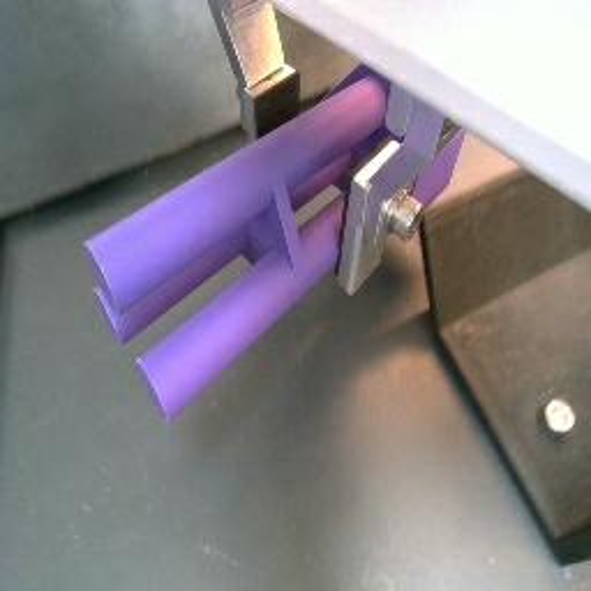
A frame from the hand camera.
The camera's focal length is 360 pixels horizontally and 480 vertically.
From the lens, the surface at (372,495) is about 14.2 cm away.
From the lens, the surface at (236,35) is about 13.3 cm away.
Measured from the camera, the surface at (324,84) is 24.4 cm away.
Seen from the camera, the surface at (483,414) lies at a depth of 14.7 cm.
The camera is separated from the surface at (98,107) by 21.7 cm.
